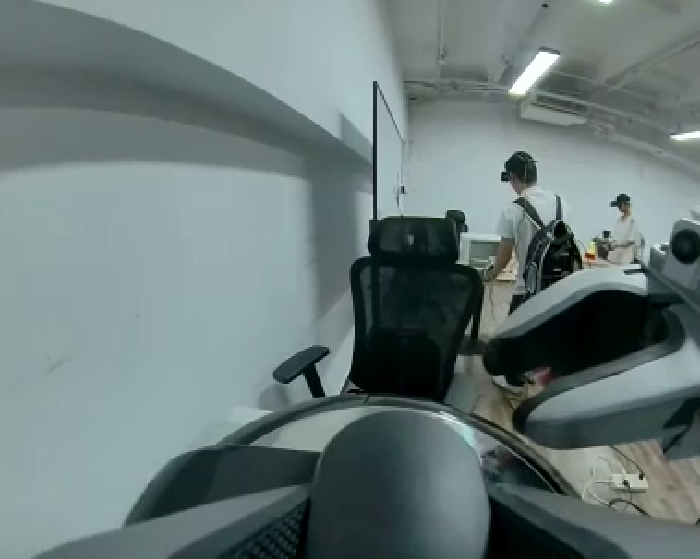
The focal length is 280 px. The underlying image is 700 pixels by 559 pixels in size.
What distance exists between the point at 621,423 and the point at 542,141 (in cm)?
528.6

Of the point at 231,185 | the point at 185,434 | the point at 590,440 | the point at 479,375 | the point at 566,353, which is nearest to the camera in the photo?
the point at 590,440

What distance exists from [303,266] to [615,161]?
531.2 cm

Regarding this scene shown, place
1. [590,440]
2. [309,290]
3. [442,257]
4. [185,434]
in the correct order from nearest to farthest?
[590,440]
[185,434]
[442,257]
[309,290]

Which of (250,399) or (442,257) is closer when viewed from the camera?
(250,399)

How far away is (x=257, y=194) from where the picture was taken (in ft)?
3.00

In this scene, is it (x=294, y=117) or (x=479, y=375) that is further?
(x=479, y=375)

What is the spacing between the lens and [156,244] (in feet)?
1.78

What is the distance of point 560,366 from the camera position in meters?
0.12

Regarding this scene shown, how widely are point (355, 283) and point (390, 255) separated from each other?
0.19 m

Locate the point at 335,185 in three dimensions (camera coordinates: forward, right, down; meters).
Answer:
(1.645, -0.090, -0.543)

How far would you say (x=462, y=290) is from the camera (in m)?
0.95

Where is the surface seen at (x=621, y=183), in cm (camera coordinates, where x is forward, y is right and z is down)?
(335.4, 425.1, -188.6)

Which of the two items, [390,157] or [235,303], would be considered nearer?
[235,303]

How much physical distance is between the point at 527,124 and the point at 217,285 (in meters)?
5.12

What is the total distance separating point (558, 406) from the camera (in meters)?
0.07

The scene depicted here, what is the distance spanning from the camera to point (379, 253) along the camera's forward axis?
111.7 centimetres

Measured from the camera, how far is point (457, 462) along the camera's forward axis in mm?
87

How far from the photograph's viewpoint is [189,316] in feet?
2.04

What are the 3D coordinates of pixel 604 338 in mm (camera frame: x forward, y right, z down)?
(113, 139, 25)

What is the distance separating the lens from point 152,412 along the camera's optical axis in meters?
0.47

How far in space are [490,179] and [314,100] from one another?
13.207 feet

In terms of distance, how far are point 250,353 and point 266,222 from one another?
439 millimetres
